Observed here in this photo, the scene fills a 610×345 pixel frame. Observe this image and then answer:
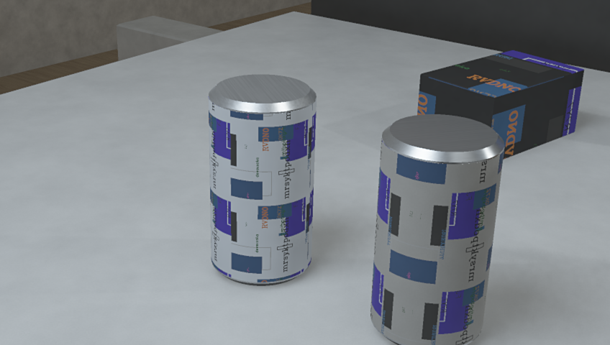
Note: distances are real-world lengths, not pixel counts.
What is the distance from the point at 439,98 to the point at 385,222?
0.32m

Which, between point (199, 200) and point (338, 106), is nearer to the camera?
point (199, 200)

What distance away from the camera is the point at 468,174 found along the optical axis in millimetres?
460

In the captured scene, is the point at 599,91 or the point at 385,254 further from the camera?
the point at 599,91

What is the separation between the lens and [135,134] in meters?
0.81

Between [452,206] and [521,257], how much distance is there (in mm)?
168

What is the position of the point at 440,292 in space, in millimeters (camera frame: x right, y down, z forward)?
(74, 65, 486)

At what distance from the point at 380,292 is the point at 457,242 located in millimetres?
58

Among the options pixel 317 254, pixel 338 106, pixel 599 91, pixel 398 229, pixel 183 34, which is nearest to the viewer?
pixel 398 229

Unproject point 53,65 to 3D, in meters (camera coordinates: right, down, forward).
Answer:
(-1.105, -0.473, 3.942)

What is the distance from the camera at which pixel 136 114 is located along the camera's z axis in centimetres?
85.8

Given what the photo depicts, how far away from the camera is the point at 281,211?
54.7 cm

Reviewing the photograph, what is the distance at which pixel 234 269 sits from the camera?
22.21 inches

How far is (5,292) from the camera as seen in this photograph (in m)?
0.55

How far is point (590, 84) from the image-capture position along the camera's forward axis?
0.99 m

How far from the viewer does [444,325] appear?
495mm

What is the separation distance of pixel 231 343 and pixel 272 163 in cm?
10.7
